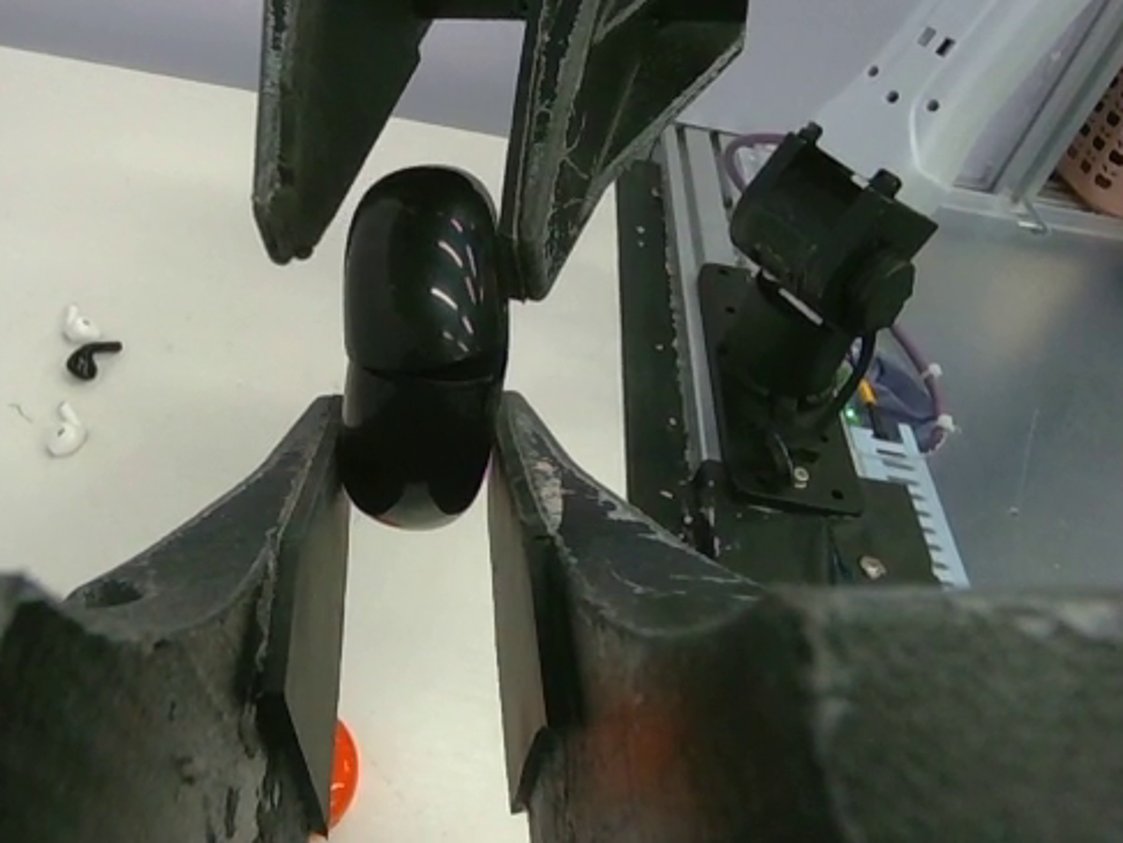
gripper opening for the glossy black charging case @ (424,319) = 0.9in
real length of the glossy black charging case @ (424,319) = 2.0in
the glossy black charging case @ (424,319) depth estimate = 4.7in
